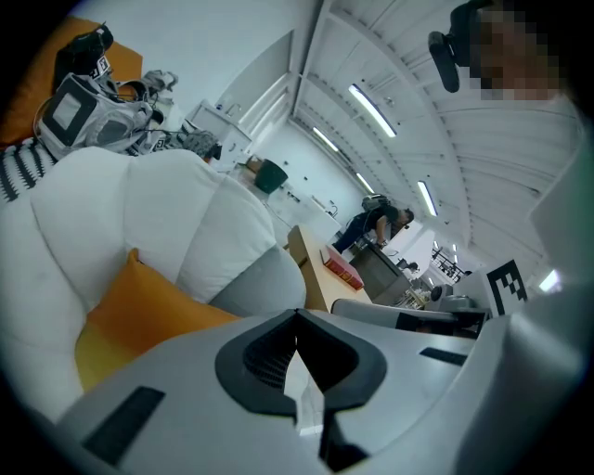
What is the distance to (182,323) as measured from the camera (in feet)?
0.638

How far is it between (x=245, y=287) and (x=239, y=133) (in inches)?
70.07

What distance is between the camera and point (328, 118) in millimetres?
3575

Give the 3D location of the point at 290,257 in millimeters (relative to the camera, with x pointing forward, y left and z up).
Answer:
(474, 20, -69)

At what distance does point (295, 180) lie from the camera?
4969 mm

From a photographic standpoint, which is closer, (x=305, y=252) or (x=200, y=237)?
(x=200, y=237)

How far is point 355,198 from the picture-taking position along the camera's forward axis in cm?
506.5

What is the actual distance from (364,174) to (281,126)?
11.461 ft

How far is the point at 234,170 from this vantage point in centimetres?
297.7

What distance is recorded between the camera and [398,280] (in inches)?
57.95

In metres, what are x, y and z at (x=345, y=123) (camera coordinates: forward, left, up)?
(3.241, -1.423, 3.257)

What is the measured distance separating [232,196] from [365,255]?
2171mm

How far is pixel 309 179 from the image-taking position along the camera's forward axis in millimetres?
4917

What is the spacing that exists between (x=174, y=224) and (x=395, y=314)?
1.370 ft

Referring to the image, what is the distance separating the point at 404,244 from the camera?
4.065 m

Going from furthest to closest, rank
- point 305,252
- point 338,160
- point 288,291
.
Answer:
point 338,160 > point 305,252 > point 288,291

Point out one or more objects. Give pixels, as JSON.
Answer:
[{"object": "cushion", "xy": [140, 307]}]

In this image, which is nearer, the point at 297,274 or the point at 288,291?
the point at 288,291
